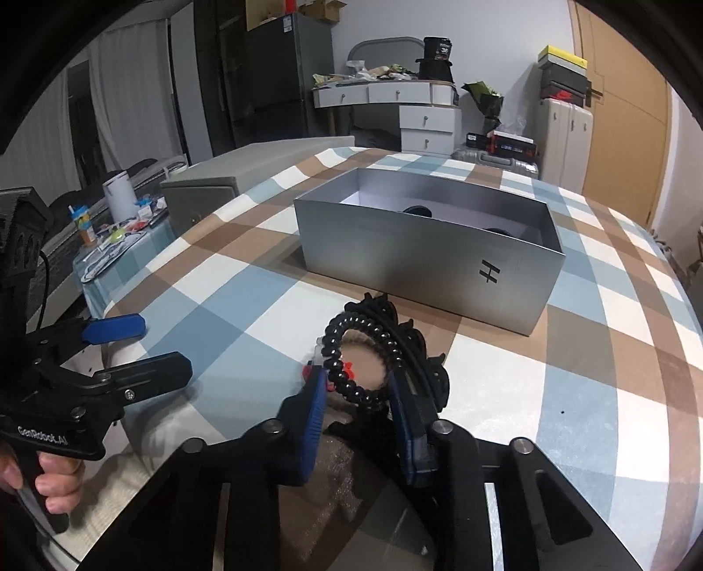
Query: please estimate depth for the open silver box at <421, 259>
(in mm) Just the number.
Result: 161
Query: Say how far the black hair clip at <419, 351> is from the open silver box at <421, 259>. (in mm) Just the number.
Result: 57
Query: How much depth separates the surface at <429, 424> from the surface at <511, 287>, in mm? Just the number.
Result: 65
